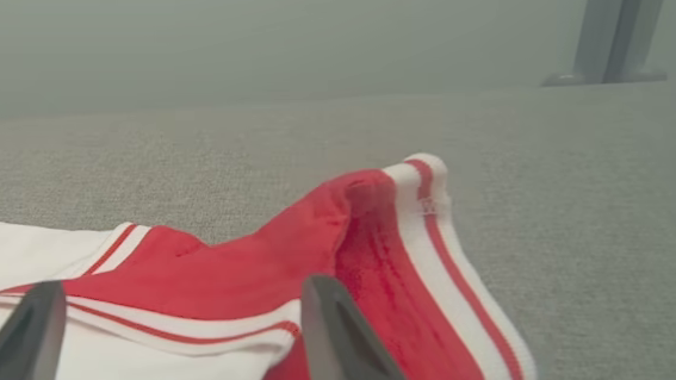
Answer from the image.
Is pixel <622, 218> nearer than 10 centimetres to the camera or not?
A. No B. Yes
A
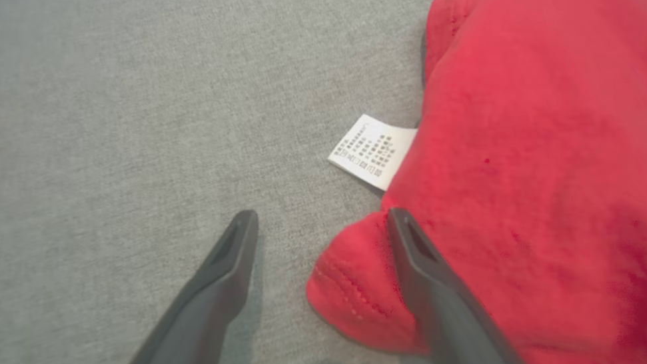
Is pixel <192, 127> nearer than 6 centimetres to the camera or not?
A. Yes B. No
B
